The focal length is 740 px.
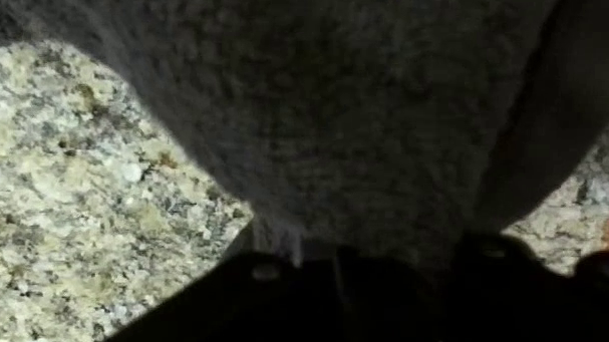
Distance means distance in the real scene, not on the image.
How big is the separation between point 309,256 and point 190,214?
0.767 ft

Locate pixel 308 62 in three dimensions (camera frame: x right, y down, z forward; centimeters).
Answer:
(0.1, -1.9, 13.1)

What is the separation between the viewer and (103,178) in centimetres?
34.8

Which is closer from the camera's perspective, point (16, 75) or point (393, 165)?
point (393, 165)

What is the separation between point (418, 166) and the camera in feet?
0.428

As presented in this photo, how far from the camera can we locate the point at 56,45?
313mm

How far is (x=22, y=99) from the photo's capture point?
1.060ft

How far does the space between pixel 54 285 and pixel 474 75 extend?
30.4 centimetres

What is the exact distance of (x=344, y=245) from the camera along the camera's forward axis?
13.0 cm

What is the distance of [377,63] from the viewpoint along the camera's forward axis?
0.131 meters

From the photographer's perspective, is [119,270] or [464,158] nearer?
[464,158]

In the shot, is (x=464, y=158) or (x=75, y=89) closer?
(x=464, y=158)

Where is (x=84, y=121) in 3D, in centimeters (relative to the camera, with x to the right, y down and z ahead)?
(-10.1, -2.3, 33.2)

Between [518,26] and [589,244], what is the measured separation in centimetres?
29.8

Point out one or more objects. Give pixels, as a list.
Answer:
- grey towel [297,21]

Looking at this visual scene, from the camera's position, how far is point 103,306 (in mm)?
386

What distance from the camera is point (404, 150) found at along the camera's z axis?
13.0cm

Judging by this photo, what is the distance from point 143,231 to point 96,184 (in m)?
0.035
